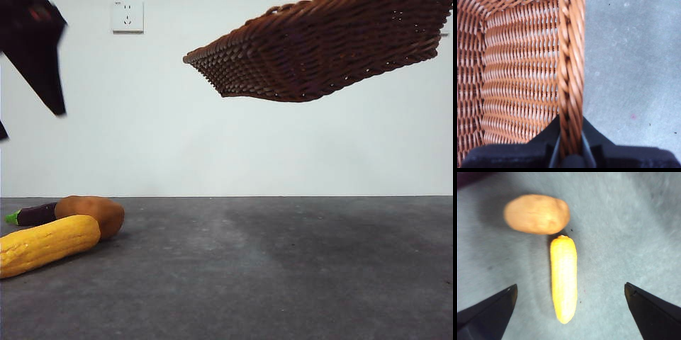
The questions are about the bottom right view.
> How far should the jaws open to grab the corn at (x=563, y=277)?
4.0 centimetres.
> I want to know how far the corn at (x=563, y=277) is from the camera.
23.9 centimetres.
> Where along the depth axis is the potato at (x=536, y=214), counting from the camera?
22.0 centimetres.
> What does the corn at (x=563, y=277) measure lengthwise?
13.8 centimetres.
